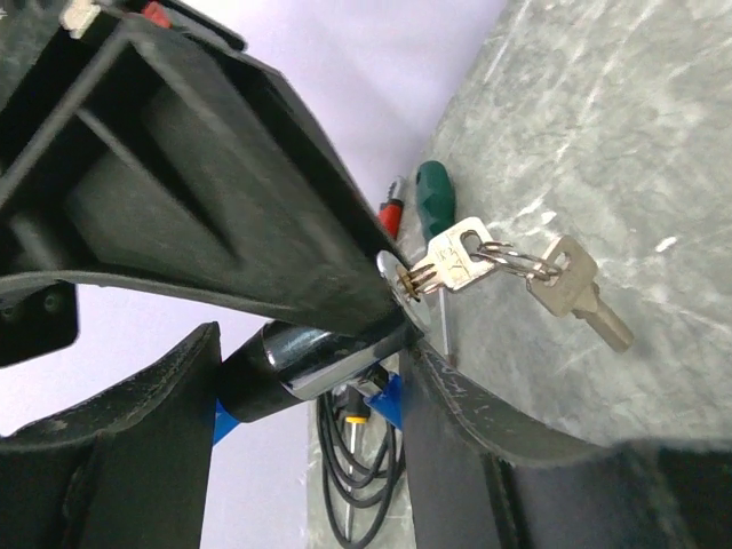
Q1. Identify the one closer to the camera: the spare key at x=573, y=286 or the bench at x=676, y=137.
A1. the spare key

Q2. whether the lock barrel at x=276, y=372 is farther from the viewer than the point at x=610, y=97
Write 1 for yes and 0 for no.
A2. 0

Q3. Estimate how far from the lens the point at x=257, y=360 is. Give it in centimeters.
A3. around 13.0 centimeters

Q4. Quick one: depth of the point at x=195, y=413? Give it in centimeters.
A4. around 10.6 centimeters

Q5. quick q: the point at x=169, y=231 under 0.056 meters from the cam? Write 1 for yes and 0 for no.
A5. 0

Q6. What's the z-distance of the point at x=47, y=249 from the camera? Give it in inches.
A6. around 4.7 inches

